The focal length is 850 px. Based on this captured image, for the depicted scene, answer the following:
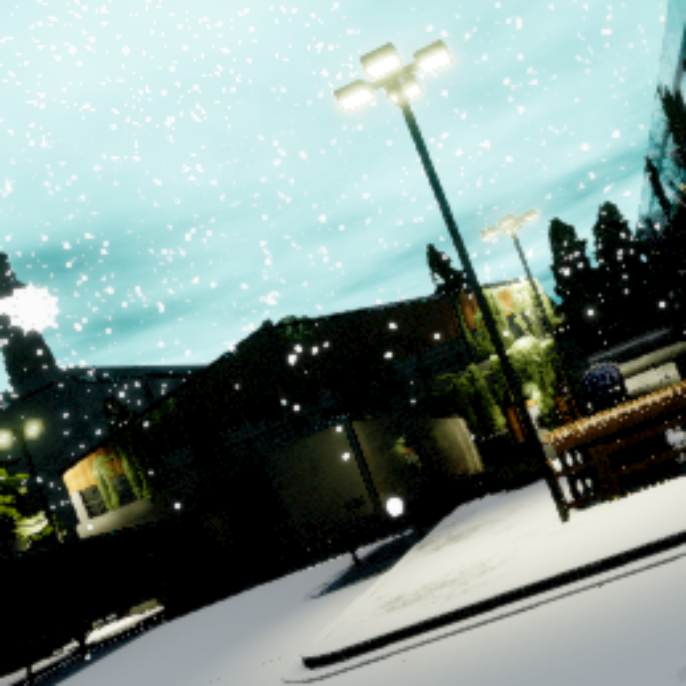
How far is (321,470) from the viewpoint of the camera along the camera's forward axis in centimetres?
2237

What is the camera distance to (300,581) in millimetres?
27630

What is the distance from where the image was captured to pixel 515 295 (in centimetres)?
3587

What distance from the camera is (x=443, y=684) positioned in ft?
32.8

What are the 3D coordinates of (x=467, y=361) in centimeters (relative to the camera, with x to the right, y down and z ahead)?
(561, 90, 3670)

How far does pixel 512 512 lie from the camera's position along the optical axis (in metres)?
21.3

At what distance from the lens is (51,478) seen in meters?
61.2

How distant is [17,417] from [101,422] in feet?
17.7

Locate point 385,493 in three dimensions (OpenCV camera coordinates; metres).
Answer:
(1.24, 4.11, 22.56)

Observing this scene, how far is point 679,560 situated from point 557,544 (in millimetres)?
3543

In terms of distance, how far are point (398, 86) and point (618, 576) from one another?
35.9ft

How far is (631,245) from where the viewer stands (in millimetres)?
65339

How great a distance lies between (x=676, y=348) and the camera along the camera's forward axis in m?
37.0

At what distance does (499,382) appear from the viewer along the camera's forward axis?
35.9 meters

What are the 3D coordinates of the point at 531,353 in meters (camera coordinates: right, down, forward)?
(8.15, 0.52, 35.37)
